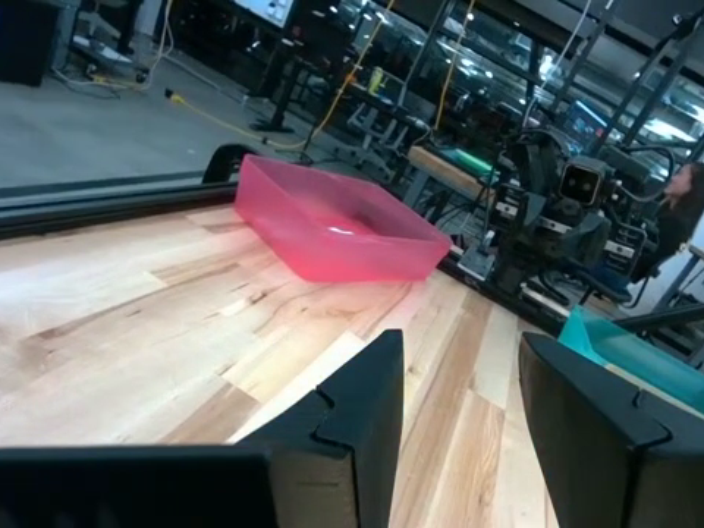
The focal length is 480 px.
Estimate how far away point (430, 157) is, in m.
2.043
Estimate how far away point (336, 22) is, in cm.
358.9
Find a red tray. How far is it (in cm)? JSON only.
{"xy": [346, 235], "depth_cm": 50.3}
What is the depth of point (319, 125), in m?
4.347
